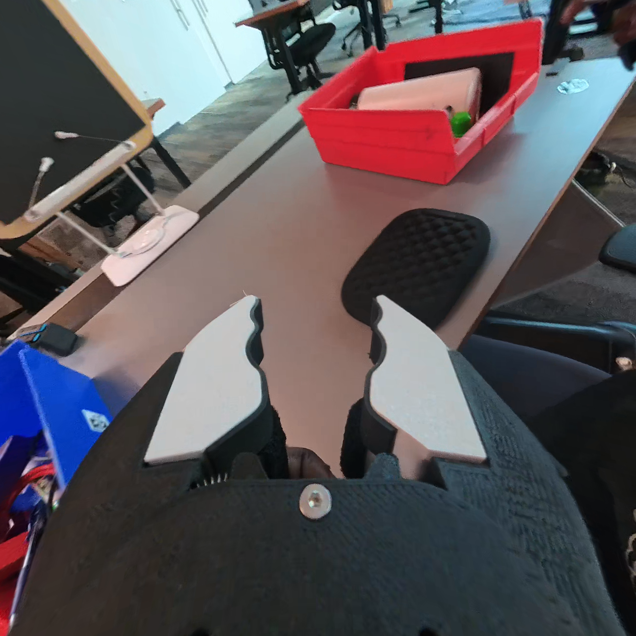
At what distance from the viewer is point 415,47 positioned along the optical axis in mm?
460

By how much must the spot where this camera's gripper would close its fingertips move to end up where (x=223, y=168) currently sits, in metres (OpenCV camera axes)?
(-0.248, -0.383, 0.559)

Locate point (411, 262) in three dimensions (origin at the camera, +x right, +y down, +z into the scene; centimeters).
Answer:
(10.8, -6.4, 30.9)

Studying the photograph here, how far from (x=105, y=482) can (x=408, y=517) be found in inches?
2.41

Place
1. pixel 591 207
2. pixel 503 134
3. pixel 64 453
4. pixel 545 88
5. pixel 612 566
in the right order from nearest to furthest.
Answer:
1. pixel 612 566
2. pixel 64 453
3. pixel 503 134
4. pixel 545 88
5. pixel 591 207

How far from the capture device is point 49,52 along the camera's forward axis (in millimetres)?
407

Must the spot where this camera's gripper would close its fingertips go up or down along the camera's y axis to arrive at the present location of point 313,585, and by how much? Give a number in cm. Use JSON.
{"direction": "down", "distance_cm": 5.0}

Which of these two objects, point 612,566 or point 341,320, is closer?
point 612,566

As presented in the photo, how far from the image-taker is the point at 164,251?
56.3 centimetres

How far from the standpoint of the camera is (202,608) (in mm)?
38

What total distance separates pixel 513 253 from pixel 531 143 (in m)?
0.21

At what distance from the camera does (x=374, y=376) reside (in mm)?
81

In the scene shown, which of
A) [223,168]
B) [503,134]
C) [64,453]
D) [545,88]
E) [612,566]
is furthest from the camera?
[223,168]

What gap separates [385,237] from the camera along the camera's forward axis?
1.129 ft

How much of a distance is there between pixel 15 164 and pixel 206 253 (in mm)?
300

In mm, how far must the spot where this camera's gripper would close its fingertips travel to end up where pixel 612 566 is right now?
270

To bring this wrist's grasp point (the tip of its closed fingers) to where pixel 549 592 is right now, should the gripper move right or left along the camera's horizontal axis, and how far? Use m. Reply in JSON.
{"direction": "right", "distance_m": 0.035}

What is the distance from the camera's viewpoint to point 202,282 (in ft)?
1.51

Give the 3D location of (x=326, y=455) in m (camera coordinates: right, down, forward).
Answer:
(0.008, 0.128, 0.248)

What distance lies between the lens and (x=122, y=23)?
3.20m

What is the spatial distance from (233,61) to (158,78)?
121.9cm

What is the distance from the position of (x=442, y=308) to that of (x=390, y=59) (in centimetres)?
52.4

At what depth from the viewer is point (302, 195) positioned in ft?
1.65

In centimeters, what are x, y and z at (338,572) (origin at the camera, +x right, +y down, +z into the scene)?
(0.3, 3.9, 4.1)

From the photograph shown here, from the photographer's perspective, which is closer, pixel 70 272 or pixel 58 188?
pixel 58 188

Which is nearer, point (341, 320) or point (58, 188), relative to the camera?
point (341, 320)

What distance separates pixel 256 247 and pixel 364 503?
0.46 meters
